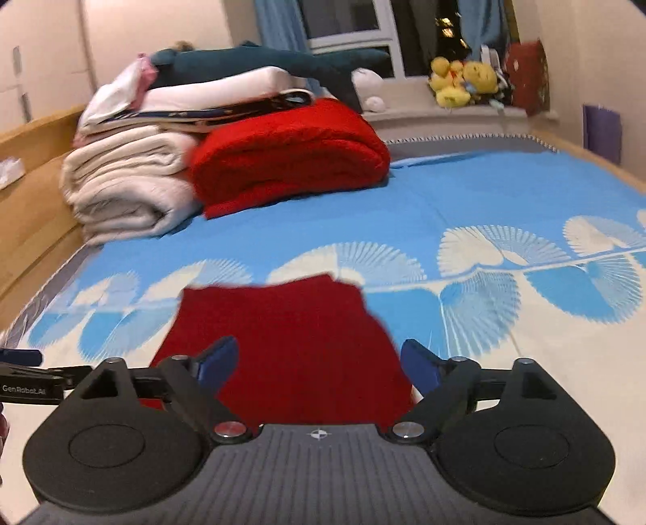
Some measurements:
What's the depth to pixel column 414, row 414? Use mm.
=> 64
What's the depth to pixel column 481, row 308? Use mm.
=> 380
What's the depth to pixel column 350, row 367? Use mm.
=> 335
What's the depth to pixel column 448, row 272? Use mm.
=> 461
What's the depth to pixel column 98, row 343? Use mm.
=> 491
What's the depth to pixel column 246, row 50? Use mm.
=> 791
